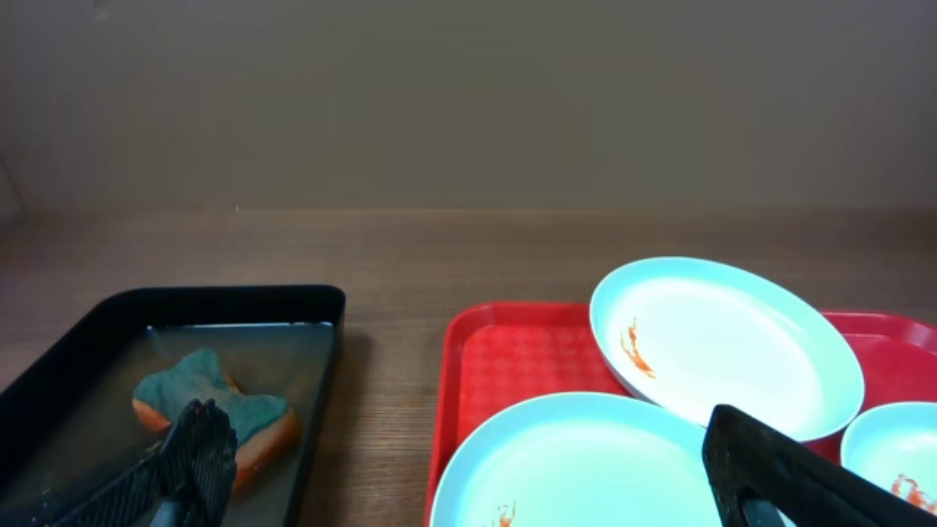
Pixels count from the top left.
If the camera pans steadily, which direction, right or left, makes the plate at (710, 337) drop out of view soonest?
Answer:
left
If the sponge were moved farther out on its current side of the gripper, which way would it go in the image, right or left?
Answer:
left
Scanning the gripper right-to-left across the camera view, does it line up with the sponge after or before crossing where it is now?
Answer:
after
